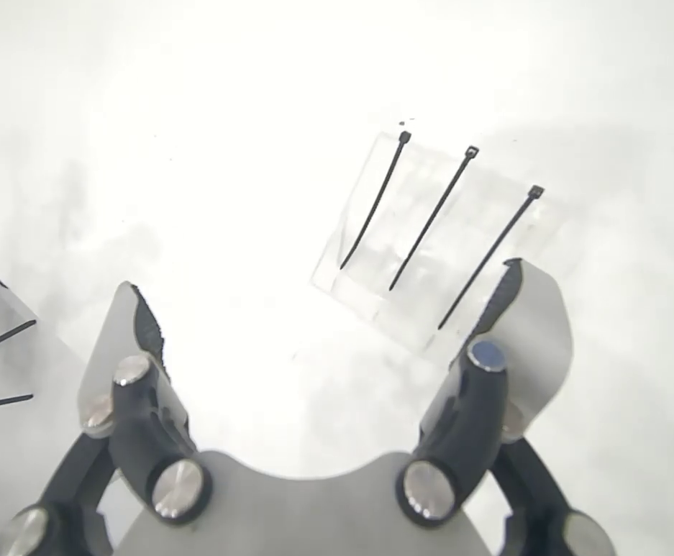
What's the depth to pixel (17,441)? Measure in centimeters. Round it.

212cm

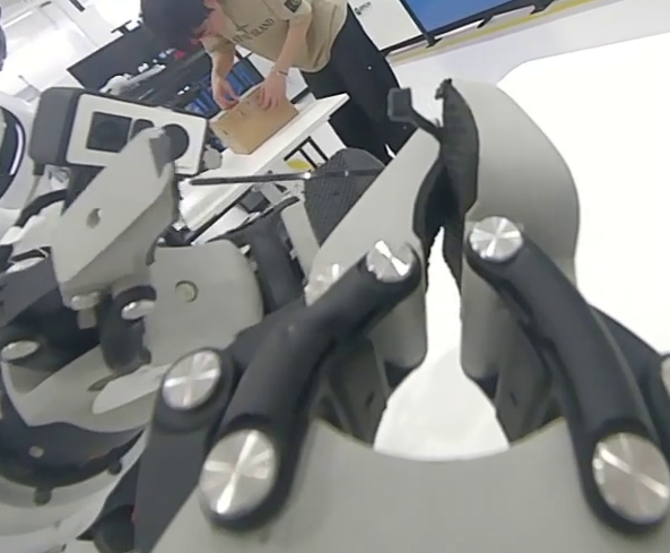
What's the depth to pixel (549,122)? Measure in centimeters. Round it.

49cm

